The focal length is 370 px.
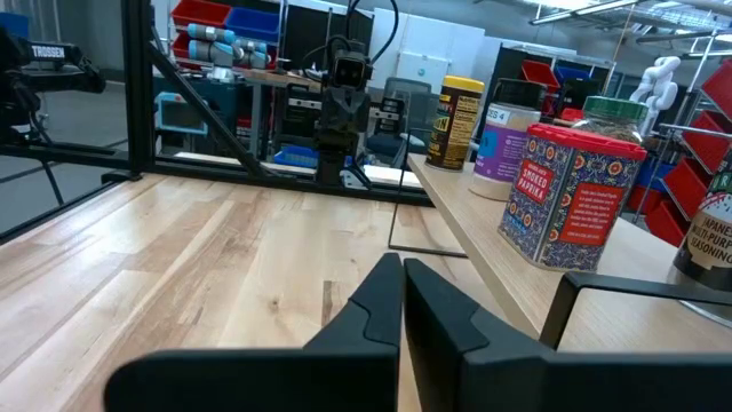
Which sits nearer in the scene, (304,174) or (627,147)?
(627,147)

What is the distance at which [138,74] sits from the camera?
0.65 meters

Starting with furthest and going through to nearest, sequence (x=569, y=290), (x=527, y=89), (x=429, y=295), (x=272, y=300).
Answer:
(x=272, y=300)
(x=527, y=89)
(x=569, y=290)
(x=429, y=295)

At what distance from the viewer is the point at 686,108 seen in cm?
287.7

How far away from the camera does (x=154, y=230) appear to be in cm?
50.4

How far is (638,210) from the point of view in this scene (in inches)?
118.81

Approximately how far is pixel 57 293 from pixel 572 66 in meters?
5.34

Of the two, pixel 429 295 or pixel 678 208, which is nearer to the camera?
pixel 429 295

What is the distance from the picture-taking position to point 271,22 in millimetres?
3383

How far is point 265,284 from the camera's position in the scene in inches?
16.77

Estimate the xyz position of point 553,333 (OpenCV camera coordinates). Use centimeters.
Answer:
(7.7, 5.1, 15.1)

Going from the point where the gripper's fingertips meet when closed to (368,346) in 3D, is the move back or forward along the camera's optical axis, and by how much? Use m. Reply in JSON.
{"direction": "back", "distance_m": 0.051}

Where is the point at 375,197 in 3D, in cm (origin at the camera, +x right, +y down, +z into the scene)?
(1.8, -2.5, 77.0)

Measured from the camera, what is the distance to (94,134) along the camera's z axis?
3.55 meters

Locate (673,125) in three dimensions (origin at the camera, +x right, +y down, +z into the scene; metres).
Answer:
(2.117, -0.584, 2.534)

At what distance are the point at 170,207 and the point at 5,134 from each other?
0.39 m

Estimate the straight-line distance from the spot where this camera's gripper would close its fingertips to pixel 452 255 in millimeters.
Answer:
487

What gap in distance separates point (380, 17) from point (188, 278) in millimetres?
4639

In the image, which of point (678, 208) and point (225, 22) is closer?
point (678, 208)

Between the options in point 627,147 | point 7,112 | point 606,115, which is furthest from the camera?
point 7,112

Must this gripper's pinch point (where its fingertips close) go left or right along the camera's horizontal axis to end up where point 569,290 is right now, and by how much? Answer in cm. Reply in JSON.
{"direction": "right", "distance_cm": 6.8}

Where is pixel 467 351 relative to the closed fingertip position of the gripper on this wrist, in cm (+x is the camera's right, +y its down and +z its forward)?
(0.5, 0.4, -5.1)

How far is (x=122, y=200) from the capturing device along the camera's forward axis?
1.884ft

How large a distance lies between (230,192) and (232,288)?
0.32m

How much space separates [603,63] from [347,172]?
16.637 feet

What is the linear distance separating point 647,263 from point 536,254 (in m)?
0.10

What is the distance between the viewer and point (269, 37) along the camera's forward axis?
3404mm
